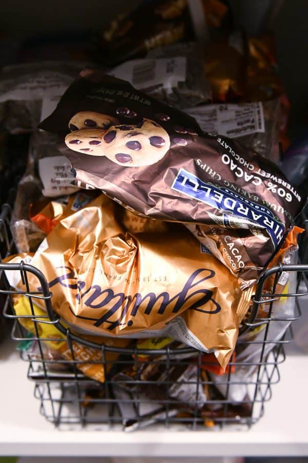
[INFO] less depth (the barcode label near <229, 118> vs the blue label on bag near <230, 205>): blue label on bag
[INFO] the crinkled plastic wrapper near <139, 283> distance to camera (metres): 0.603
